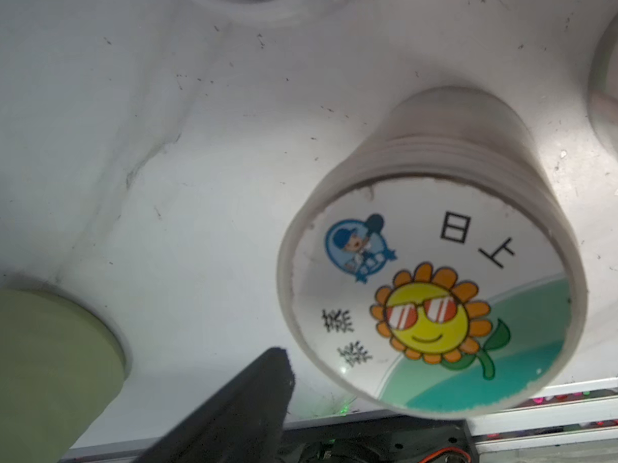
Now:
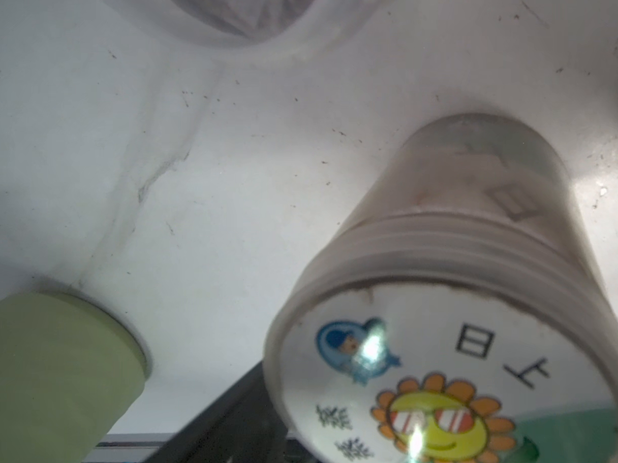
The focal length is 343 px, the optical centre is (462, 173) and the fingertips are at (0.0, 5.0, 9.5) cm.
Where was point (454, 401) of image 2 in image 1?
[440, 290]
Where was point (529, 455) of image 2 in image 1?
[503, 338]
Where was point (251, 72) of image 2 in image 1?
[247, 52]
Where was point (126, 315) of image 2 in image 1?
[105, 309]
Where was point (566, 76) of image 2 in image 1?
[527, 52]
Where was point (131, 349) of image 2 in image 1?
[111, 345]
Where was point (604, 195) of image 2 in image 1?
[564, 157]
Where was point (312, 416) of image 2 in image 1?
[318, 322]
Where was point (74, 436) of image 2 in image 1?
[53, 431]
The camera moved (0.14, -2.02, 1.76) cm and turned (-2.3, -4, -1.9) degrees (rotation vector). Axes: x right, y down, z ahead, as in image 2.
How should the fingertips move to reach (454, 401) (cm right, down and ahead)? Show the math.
In image 1: (440, 290)
Lens distortion: small
Without the rotation = (440, 290) rotated by (2.3, 4, 1.9) degrees = (461, 274)
Shift in y = 274 - 401 = -127 px
Pixels from centre = 274 - 173 = 101 px
Depth = (focal length × move down - pixels from centre × move ahead) / shift = (343 × (-2.02) - 101 × 1.76) / (-127) = (-692.86 - 177.76) / (-127) = -870.62 / (-127) = 6.9 cm
Right of the camera ≈ -0.2 cm
Down from the camera ≈ 4.3 cm
Offset = (right, down, depth) - fingertips = (-0.2, 4.3, 6.9) - (0.0, 5.0, 9.5) = (-0.2, -0.7, -2.6) cm
Is that point where the fingertips would close? no
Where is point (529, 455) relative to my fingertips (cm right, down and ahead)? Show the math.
In image 1: (503, 338)
Lens distortion: small
Without the rotation = (503, 338) rotated by (2.3, 4, 1.9) degrees = (521, 325)
Shift in y = 325 - 455 = -130 px
Pixels from centre = 325 - 173 = 152 px
Depth = (focal length × move down - pixels from centre × move ahead) / shift = (343 × (-2.02) - 152 × 1.76) / (-130) = (-692.86 - 267.52) / (-130) = -960.38 / (-130) = 7.4 cm
Right of the camera ≈ 1.5 cm
Down from the camera ≈ 5.7 cm
Offset = (right, down, depth) - fingertips = (1.5, 5.7, 7.4) - (0.0, 5.0, 9.5) = (1.5, 0.7, -2.1) cm
Is that point where the fingertips would close? yes
